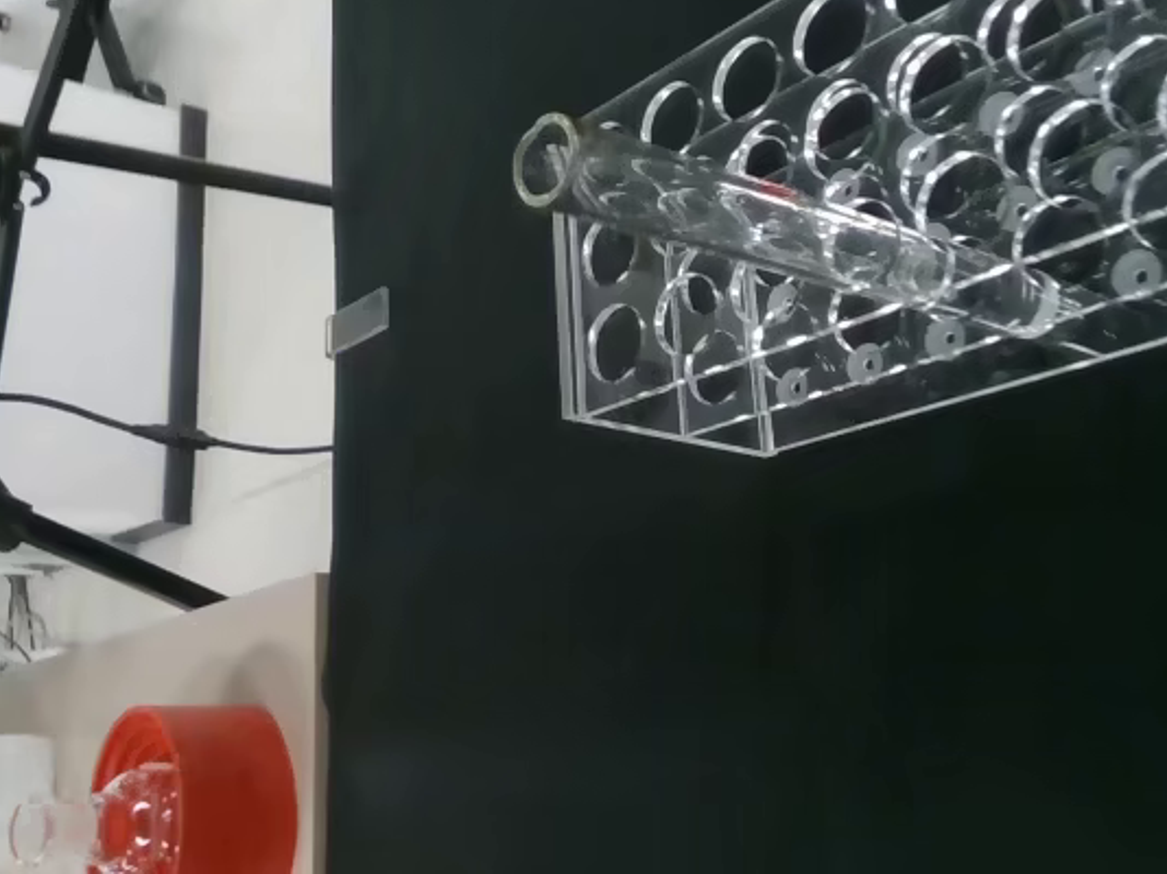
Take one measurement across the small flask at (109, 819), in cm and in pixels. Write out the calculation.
Actual size ≈ 6.0 cm
Edges: (12, 819), (178, 819)
Size in pixels = 178 − 12 = 166 px
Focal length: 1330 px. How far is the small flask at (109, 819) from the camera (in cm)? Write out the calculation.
Depth = focal length × actual size / size in pixels = 1330 × 6.0 / 166 = 48.1 cm
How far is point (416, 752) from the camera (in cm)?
46.6
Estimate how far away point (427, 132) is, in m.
0.535
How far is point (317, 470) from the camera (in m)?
2.035
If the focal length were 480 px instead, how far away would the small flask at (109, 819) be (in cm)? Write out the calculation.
Depth = focal length × actual size / size in pixels = 480 × 6.0 / 166 = 17.3 cm
